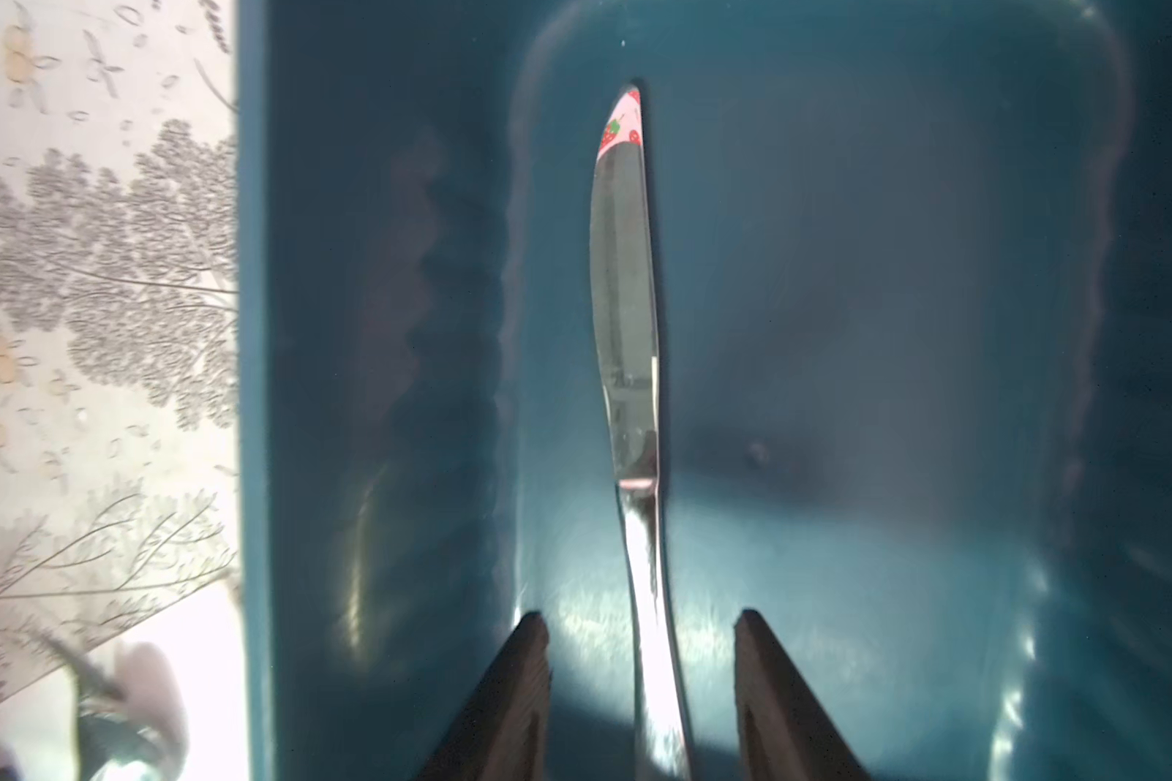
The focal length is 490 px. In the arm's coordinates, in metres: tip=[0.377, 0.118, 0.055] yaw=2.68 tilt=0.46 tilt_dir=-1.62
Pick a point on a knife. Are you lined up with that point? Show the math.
Knife: pixel (621, 256)
Where the gripper would land: (662, 558)
Offset right in the picture ~ -0.010 m
Offset up in the picture ~ 0.074 m
Picture right, in the arm's axes = (cos(yaw), sin(yaw)) = (cos(2.68), sin(2.68)) = (-0.895, 0.445)
Picture up, in the arm's axes = (-sin(yaw), cos(yaw)) = (-0.445, -0.895)
Move = offset right * picture right + offset up * picture up = -0.010 * (-0.895, 0.445) + 0.074 * (-0.445, -0.895) = (-0.024, -0.071) m
Target = tip + move = (0.377, 0.118) + (-0.024, -0.071) = (0.353, 0.047) m
Length of the move = sqrt((-0.024)**2 + (-0.071)**2) = 0.075 m
Lined up (within 0.02 m)? 0.075 >= 0.02, so no
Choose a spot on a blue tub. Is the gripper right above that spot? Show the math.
Blue tub: pixel (1001, 156)
Where the gripper would land: (662, 558)
Offset right in the picture ~ 0.076 m
Offset up in the picture ~ 0.092 m
Picture right, in the arm's axes = (cos(yaw), sin(yaw)) = (cos(2.68), sin(2.68)) = (-0.895, 0.445)
Picture up, in the arm's axes = (-sin(yaw), cos(yaw)) = (-0.445, -0.895)
Move = offset right * picture right + offset up * picture up = 0.076 * (-0.895, 0.445) + 0.092 * (-0.445, -0.895) = (-0.109, -0.049) m
Target = tip + move = (0.377, 0.118) + (-0.109, -0.049) = (0.268, 0.069) m
Length of the move = sqrt((-0.109)**2 + (-0.049)**2) = 0.120 m
Lined up (within 0.02 m)? 0.120 >= 0.02, so no
